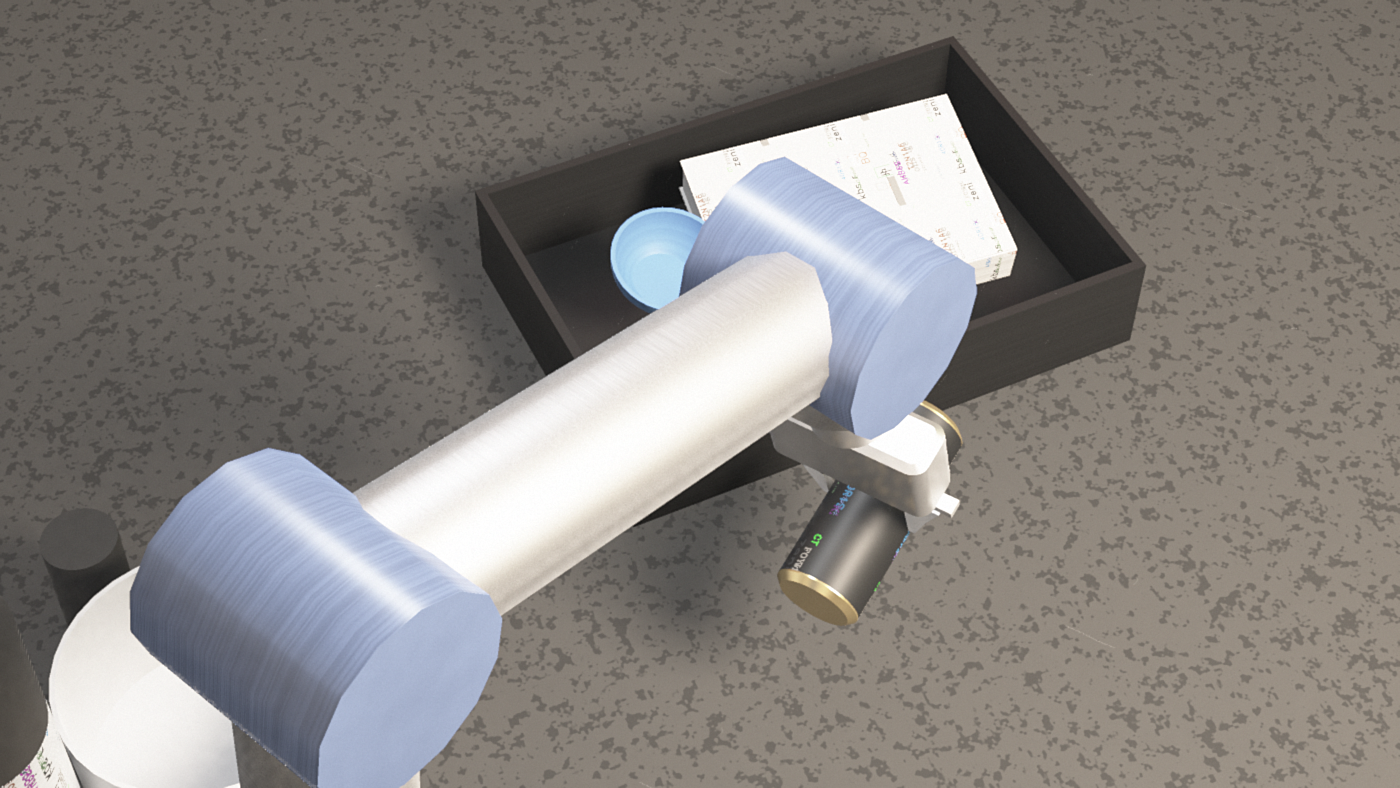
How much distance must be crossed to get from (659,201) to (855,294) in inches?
24.04

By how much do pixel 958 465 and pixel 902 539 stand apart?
211 millimetres

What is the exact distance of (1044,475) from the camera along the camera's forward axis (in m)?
1.511

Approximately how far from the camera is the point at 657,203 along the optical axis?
1.660 metres

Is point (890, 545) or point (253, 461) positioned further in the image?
point (890, 545)

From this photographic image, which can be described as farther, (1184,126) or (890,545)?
(1184,126)

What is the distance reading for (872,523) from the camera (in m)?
1.300

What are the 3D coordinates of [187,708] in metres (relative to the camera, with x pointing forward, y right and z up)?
(1.385, -0.311, -0.191)

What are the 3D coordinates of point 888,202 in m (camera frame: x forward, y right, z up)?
(1.578, 0.130, 0.132)

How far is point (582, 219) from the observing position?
5.369 feet

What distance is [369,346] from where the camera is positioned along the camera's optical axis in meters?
1.583

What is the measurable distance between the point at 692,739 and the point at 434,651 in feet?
1.707

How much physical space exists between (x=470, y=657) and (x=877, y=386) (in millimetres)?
274

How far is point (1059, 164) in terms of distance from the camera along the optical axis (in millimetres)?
1596

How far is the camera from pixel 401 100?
1748 millimetres

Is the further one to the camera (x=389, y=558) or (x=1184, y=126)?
(x=1184, y=126)

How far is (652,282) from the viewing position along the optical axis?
1.552 meters
